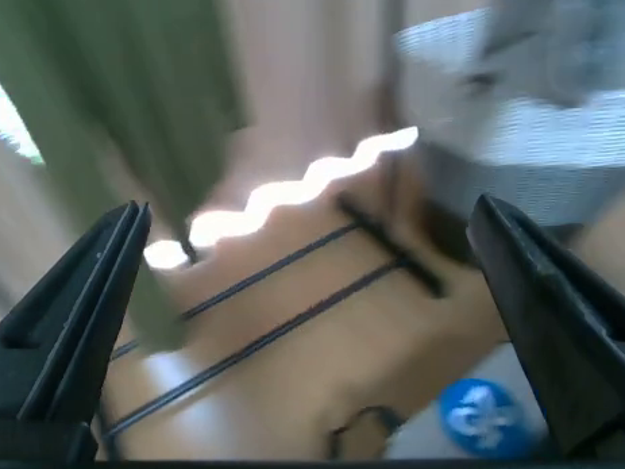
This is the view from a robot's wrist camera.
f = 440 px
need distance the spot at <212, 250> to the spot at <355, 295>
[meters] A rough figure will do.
0.37
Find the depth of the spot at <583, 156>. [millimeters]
751
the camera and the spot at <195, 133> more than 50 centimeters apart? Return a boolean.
True
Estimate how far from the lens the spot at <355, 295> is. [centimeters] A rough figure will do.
97
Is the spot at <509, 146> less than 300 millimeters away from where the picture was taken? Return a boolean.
False
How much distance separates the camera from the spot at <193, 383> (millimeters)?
850
